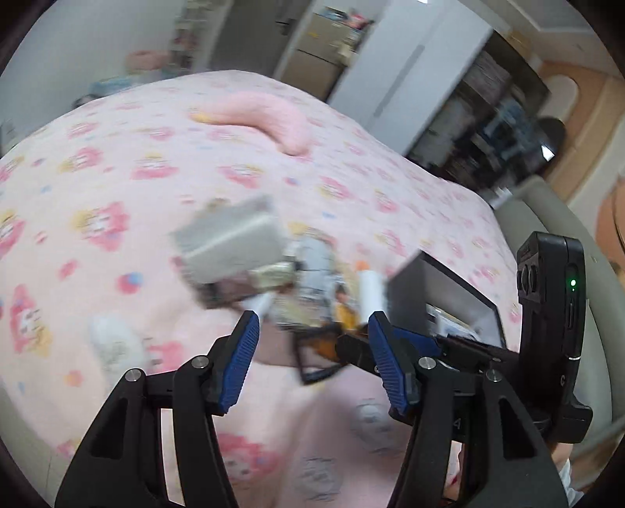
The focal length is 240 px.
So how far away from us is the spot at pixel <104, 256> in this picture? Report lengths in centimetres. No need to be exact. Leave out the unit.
23

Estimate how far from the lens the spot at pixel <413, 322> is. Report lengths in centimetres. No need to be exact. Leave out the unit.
33

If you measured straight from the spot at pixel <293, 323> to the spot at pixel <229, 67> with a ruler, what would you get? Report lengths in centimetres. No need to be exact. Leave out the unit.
286

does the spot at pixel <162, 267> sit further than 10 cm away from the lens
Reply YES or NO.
YES

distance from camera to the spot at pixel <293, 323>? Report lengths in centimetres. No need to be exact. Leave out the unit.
29

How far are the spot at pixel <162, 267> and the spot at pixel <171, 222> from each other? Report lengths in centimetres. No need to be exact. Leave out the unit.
8

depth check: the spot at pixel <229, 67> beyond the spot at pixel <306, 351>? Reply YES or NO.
YES

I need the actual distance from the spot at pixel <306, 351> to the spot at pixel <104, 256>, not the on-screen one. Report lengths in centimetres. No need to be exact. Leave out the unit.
30

